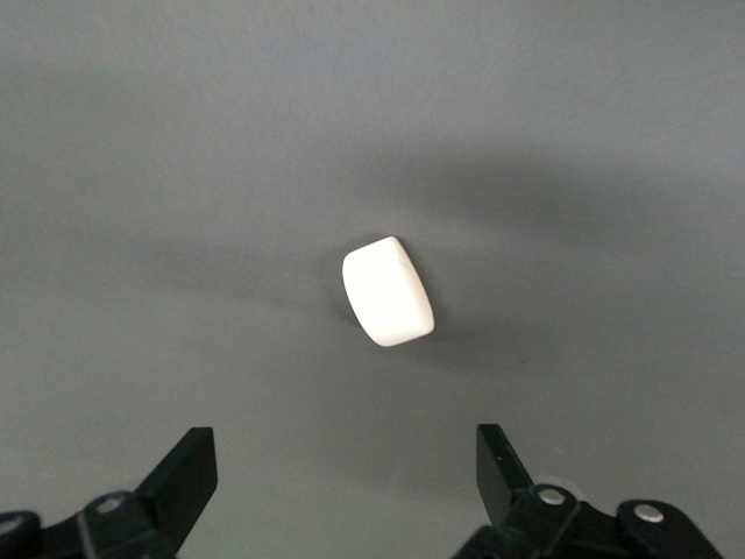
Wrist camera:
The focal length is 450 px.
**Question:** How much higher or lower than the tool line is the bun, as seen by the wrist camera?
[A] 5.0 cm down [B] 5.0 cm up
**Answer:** B

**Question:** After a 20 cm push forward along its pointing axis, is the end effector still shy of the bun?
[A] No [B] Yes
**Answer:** A

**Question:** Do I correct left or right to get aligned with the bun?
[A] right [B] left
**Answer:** A

